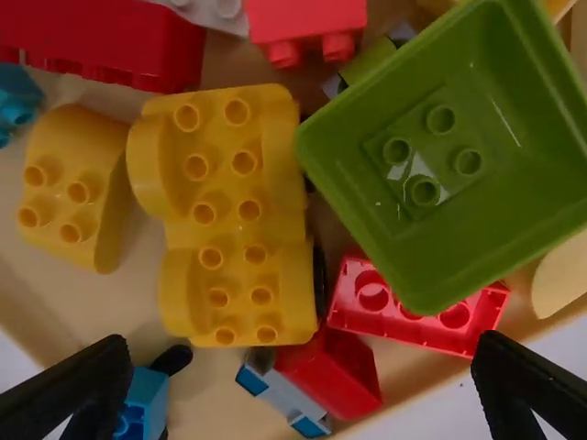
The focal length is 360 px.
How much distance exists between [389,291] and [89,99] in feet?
0.46

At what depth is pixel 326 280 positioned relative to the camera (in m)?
0.15

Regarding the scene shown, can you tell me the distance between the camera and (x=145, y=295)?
0.17 meters

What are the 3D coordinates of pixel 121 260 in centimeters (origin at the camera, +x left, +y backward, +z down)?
(8.1, -16.0, 1.7)

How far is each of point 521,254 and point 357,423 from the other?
0.364 ft

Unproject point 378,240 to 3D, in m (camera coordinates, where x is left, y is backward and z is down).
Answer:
(-0.022, -0.102, 0.005)

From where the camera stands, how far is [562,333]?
15.6 centimetres

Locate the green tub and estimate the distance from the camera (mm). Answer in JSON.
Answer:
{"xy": [426, 251], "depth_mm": 113}

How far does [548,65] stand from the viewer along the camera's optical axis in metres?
0.09

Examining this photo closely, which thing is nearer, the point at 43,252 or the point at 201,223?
the point at 201,223

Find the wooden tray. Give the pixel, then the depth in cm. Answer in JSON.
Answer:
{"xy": [206, 380], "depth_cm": 17.5}

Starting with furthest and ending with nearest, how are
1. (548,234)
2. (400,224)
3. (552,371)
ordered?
(400,224)
(548,234)
(552,371)

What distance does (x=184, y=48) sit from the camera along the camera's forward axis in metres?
0.12

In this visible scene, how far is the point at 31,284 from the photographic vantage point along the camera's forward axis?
16.9cm

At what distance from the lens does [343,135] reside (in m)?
0.11

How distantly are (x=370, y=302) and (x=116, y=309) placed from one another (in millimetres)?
118

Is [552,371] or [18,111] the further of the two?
[18,111]

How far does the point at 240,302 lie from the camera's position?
5.27 inches

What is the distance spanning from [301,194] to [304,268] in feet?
0.09
